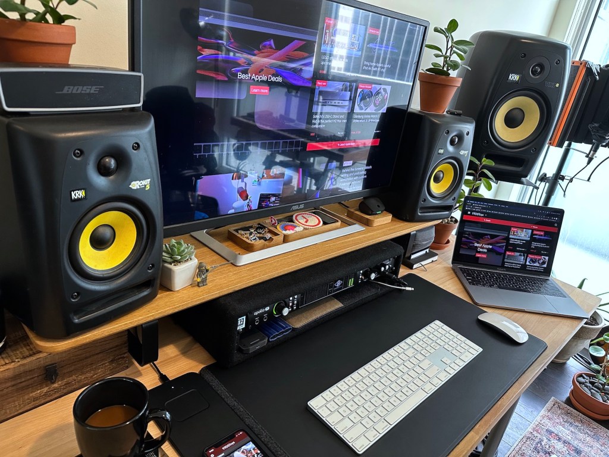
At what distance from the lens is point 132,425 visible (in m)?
0.55

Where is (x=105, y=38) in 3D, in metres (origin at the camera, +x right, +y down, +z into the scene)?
(-0.41, -0.39, 0.88)

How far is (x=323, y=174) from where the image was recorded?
1.10m

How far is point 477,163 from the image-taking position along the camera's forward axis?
149 cm

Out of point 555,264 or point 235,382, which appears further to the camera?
point 555,264

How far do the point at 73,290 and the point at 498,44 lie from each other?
1.43 m

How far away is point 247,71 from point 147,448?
67 centimetres

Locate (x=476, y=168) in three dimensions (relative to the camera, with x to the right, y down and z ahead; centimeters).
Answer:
(63, -22, 154)

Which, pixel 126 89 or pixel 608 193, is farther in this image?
pixel 608 193

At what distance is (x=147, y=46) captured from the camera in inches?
27.0

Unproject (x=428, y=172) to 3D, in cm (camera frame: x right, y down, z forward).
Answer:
(36, -16, 123)

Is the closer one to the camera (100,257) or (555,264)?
(100,257)

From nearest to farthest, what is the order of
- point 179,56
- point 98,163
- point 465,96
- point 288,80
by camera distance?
point 98,163 < point 179,56 < point 288,80 < point 465,96

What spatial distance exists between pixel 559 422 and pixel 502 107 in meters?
1.26

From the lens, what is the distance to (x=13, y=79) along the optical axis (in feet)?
1.62

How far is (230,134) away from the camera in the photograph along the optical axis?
0.85 meters

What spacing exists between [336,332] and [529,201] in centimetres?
197

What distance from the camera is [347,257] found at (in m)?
1.07

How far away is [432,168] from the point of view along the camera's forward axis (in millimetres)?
1229

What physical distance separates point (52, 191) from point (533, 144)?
1.49 meters

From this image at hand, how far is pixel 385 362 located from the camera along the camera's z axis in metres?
0.91

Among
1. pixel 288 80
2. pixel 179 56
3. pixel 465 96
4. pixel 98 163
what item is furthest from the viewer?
pixel 465 96

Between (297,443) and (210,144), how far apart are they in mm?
571
